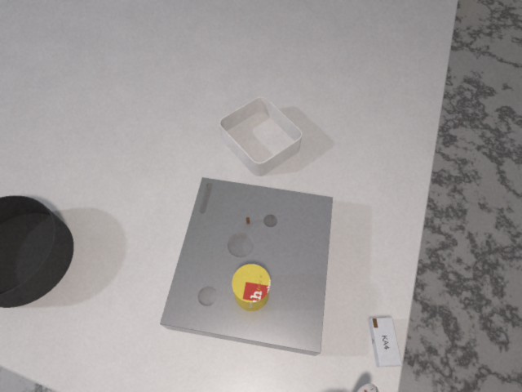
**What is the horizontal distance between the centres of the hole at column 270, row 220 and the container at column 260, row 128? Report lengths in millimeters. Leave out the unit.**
153

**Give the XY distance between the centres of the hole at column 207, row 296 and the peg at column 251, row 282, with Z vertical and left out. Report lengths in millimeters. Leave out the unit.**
51

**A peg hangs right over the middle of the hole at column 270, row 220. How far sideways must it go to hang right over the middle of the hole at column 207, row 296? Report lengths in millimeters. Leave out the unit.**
120

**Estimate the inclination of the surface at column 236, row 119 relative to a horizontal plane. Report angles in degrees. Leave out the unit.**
89

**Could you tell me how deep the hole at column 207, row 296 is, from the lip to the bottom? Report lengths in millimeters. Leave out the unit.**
10

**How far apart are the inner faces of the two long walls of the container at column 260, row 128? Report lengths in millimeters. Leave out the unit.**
87

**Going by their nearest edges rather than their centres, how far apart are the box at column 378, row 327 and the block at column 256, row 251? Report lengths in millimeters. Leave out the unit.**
60

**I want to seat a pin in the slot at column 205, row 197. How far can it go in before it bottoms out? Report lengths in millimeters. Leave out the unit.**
11

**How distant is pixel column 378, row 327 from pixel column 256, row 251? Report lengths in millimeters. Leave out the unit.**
168

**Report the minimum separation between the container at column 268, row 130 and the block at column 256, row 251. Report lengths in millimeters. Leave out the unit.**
38

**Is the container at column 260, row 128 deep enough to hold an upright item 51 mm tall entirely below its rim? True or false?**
False

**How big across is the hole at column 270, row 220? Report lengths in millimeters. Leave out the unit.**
18

